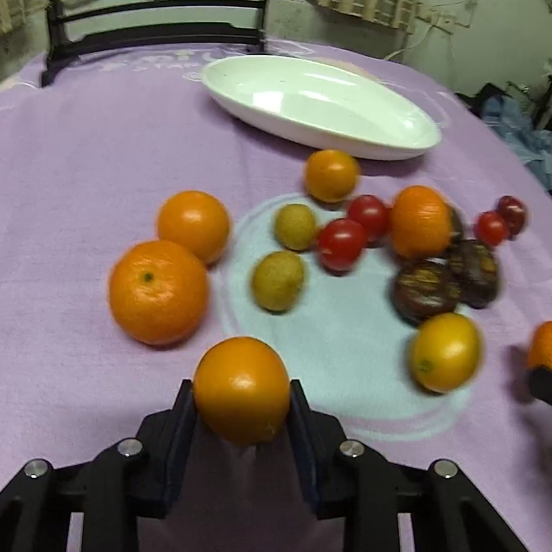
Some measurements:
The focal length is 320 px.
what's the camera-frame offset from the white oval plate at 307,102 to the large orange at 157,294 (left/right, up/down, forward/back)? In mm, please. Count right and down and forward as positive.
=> -107, 224, -181
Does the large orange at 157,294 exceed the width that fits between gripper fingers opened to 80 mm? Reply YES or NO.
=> NO.
